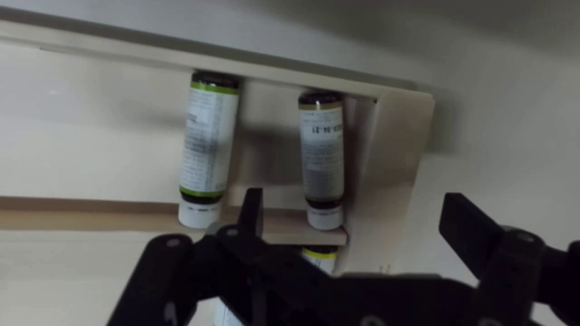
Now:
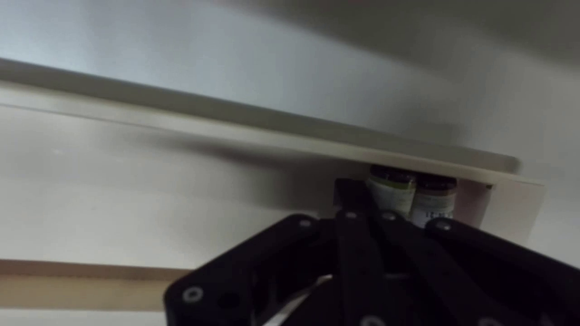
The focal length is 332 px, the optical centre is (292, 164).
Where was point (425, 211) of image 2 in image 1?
[311, 126]
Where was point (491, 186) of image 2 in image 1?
[376, 100]
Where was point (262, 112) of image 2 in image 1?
[136, 34]
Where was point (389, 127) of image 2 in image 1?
[275, 50]
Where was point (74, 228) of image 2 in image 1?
out of view
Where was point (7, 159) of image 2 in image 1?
out of view
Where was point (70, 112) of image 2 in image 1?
out of view
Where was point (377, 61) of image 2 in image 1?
out of view
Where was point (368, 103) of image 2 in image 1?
[249, 25]
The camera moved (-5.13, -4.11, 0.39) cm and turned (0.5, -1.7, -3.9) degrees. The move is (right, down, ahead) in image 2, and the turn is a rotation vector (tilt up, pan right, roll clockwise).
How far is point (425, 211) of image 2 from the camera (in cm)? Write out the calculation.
In image 1: (311, 126)
Lens distortion: small
Without the rotation = (311, 126) rotated by (-0.5, 1.7, 3.9) degrees = (323, 131)
Parallax in x = 323 - 425 = -102 px
Pixels from centre = 323 - 292 = 31 px
Depth = (focal length * move right - pixels from centre * move ahead) / parallax = (332 * (-5.13) - 31 * 0.39) / (-102) = (-1703.16 - 12.09) / (-102) = -1715.25 / (-102) = 16.8 cm
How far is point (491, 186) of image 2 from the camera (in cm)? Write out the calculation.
In image 1: (376, 100)
Lens distortion: small
Without the rotation = (376, 100) rotated by (-0.5, 1.7, 3.9) degrees = (391, 109)
Parallax in x = 391 - 491 = -100 px
Pixels from centre = 391 - 292 = 99 px
Depth = (focal length * move right - pixels from centre * move ahead) / parallax = (332 * (-5.13) - 99 * 0.39) / (-100) = (-1703.16 - 38.61) / (-100) = -1741.77 / (-100) = 17.4 cm
